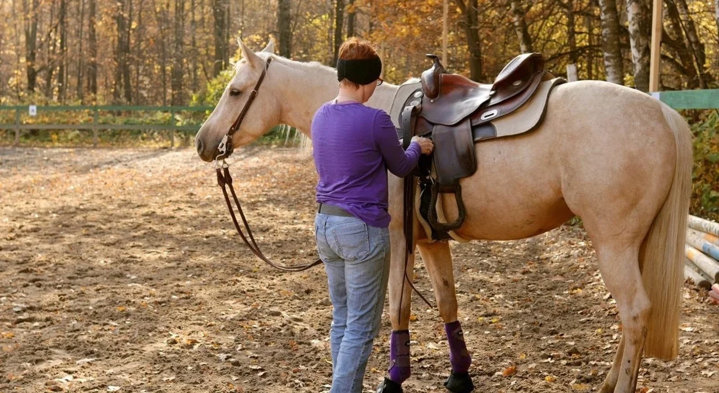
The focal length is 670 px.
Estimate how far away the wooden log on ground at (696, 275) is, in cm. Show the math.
Edges: (684, 265), (709, 288)
Real size ≈ 29.1 cm
Size in the image = √((709 − 684)² + (288 − 265)²) = 34 px
Distance from the camera = focal length × real size ÷ size in the image = 670 × 29.1 ÷ 34 = 573.4 cm
